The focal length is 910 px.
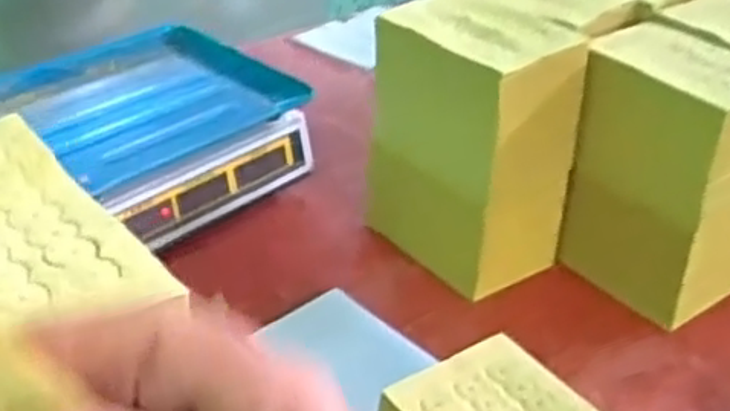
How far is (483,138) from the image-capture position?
0.80 meters

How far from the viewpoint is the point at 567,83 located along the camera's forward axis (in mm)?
817

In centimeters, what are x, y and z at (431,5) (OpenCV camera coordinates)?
(6.2, -18.8, 88.3)

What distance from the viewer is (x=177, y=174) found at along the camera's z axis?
0.87 meters

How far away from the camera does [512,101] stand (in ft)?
2.55

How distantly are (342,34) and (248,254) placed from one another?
0.47 m

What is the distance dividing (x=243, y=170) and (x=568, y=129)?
1.054ft

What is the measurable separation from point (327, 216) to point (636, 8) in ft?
1.22

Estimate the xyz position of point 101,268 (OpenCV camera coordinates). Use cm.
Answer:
(-10.9, 2.6, 37.1)

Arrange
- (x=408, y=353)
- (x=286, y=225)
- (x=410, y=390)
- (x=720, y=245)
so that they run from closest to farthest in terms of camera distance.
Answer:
(x=410, y=390), (x=408, y=353), (x=720, y=245), (x=286, y=225)

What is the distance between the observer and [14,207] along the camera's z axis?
1.323 ft

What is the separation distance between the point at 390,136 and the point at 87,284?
0.56 meters

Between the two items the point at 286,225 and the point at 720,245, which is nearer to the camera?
the point at 720,245

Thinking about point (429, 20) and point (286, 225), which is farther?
point (286, 225)

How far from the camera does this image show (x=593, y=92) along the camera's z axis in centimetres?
83.9

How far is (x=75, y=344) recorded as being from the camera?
0.24 metres

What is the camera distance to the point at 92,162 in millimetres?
850

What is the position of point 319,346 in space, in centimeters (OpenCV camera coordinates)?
(-3.9, 12.0, 76.7)

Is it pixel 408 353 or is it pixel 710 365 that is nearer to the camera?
pixel 408 353

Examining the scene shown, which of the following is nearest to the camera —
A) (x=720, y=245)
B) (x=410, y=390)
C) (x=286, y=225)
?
(x=410, y=390)

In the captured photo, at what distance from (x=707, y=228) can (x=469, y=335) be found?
0.23 m

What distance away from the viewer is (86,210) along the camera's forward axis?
0.40 m

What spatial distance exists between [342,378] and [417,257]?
7.92 inches
